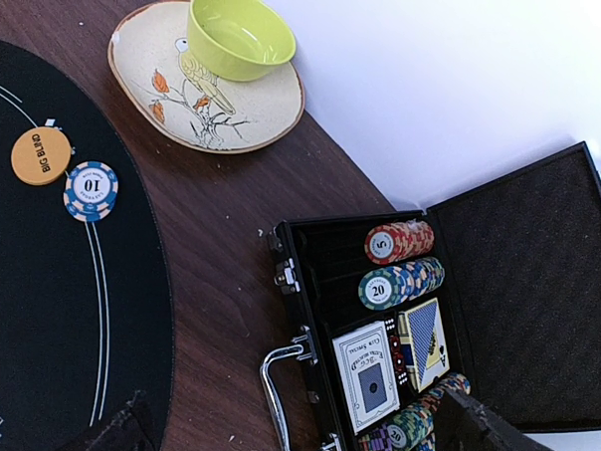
Q: How far should I advance the hand so its fingertips are level with the black case at pixel 520,248, in centimetres?
A: 21.0 cm
Q: Which direction and how far sideways to align the fingertips with the black case at pixel 520,248, in centimetres?
A: Right 24.0 cm
